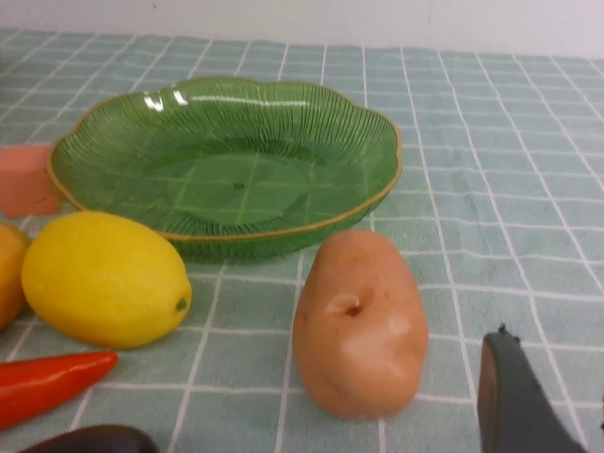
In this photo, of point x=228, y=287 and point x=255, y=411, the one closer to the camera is point x=255, y=411.
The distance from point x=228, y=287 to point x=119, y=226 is 3 in.
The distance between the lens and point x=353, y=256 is 11 in.
